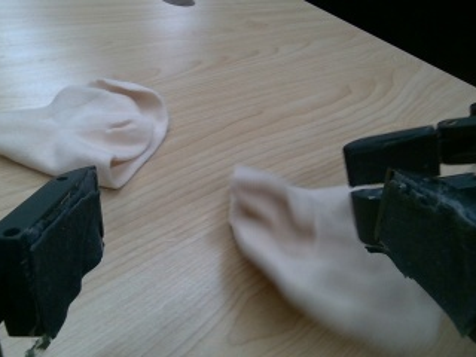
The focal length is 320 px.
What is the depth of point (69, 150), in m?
0.187
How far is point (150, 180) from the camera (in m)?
0.203
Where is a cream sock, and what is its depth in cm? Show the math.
Location: (100, 127)
Edges: (10, 111), (160, 143)
Apparent size = sqrt((160 - 10)^2 + (143 - 111)^2) = 153 px
Real size ≈ 9.4 cm
Depth = focal length * real size / apparent size = 320 * 9.4 / 153 = 19.7 cm
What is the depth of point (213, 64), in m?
0.329
